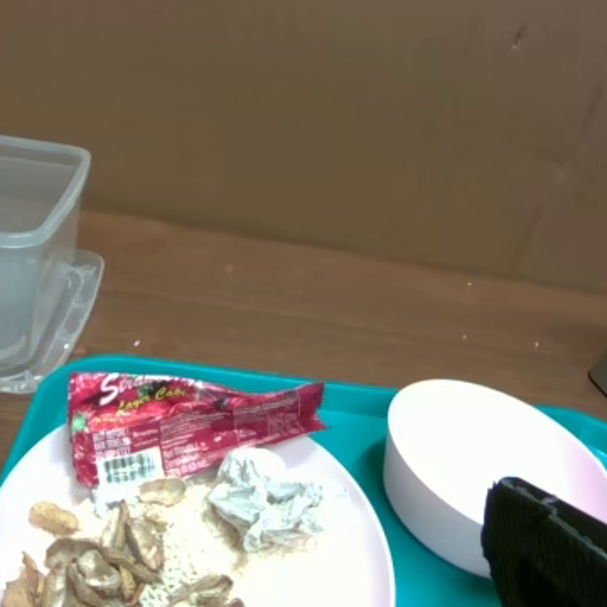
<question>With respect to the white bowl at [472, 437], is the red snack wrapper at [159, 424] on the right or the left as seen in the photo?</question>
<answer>left</answer>
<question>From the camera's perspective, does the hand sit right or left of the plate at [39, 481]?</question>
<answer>right</answer>
